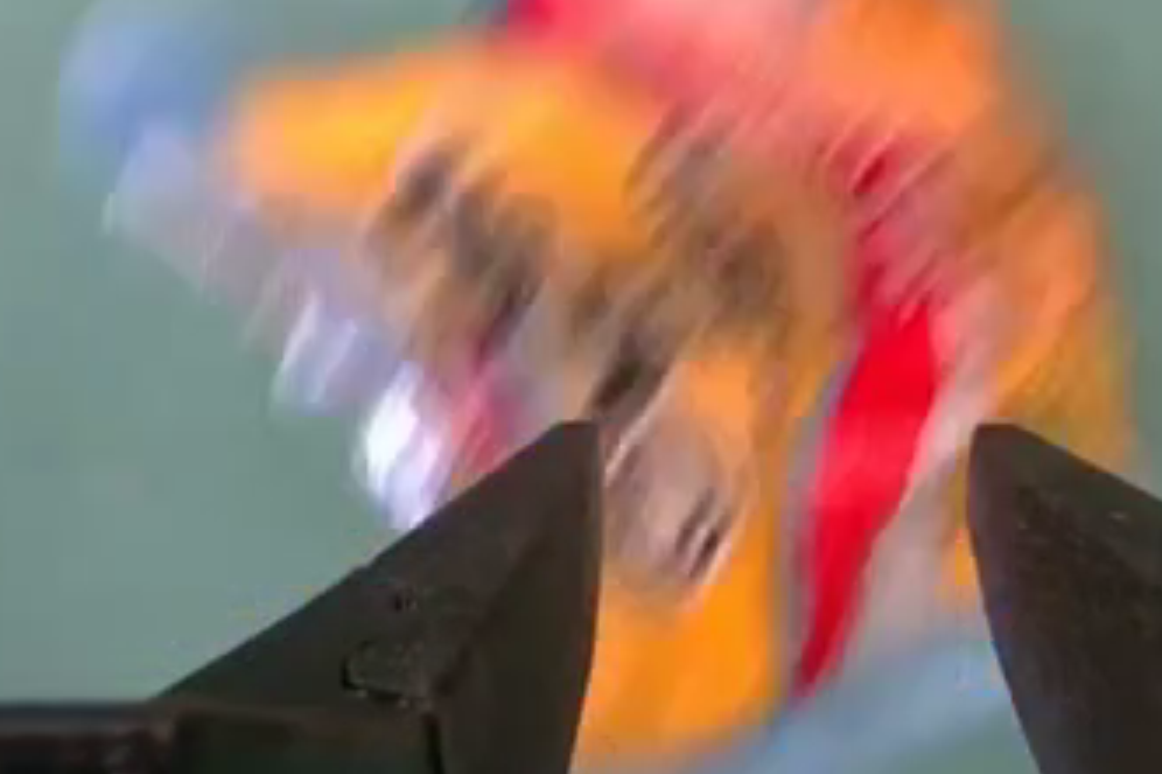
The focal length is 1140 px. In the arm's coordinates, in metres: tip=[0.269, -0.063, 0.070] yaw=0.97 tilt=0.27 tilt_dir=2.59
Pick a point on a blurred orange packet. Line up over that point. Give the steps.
Blurred orange packet: at (712, 299)
Spot straight below the gripper: (762, 375)
Offset right in the image ≈ -0.007 m
Offset up in the image ≈ 0.012 m
Image right, in the arm's axes = (cos(yaw), sin(yaw)) = (cos(0.97), sin(0.97)) = (0.565, 0.825)
Image up, in the arm's axes = (-sin(yaw), cos(yaw)) = (-0.825, 0.565)
Move = offset right × image right + offset up × image up = -0.007 × (0.565, 0.825) + 0.012 × (-0.825, 0.565) = (-0.014, 0.001) m
Goal = tip + move = (0.269, -0.063) + (-0.014, 0.001) = (0.255, -0.062) m
Distance to move = √((-0.014)² + 0.001²) = 0.014 m
Already lined up (within 0.02 m)? 0.014 < 0.02, so yes
